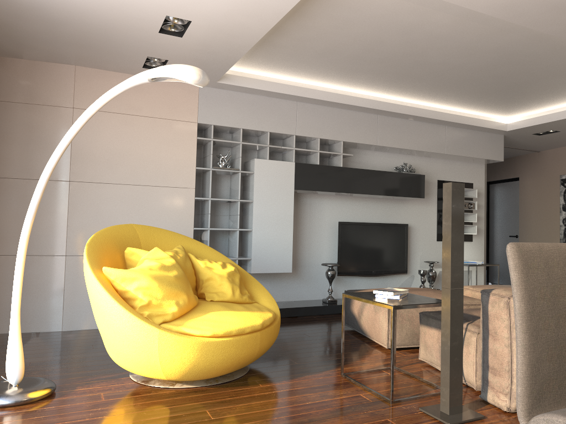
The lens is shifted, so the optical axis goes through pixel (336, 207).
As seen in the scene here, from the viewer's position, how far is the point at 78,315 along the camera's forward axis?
15.0 feet

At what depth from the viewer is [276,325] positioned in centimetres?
347

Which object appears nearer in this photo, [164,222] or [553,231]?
[164,222]

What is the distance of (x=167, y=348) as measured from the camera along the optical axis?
2680 mm

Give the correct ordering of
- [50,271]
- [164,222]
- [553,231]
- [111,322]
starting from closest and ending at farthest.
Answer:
1. [111,322]
2. [50,271]
3. [164,222]
4. [553,231]

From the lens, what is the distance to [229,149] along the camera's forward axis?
5.67 meters

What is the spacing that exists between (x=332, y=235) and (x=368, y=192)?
0.74 meters

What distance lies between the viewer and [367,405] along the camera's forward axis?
276 cm

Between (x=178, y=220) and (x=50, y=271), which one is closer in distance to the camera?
(x=50, y=271)

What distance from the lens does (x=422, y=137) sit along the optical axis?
21.6 feet

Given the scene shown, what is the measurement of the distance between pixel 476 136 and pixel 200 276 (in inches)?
191

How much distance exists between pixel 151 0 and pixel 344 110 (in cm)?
307

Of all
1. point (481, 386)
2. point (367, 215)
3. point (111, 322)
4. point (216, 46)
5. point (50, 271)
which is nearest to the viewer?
point (111, 322)

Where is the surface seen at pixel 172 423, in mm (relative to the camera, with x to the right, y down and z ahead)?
(-827, 1090, 2451)

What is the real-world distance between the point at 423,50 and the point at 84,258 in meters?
3.34

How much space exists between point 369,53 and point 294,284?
2.91 meters

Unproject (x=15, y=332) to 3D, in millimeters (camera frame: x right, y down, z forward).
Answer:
(-1842, 721, 2792)

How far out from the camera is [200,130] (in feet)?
18.1

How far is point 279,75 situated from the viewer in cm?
536

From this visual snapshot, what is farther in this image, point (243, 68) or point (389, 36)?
point (243, 68)

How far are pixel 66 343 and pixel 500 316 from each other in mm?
3455

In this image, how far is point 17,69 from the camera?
4455 mm

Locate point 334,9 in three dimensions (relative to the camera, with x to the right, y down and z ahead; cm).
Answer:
(-2, -152, 373)
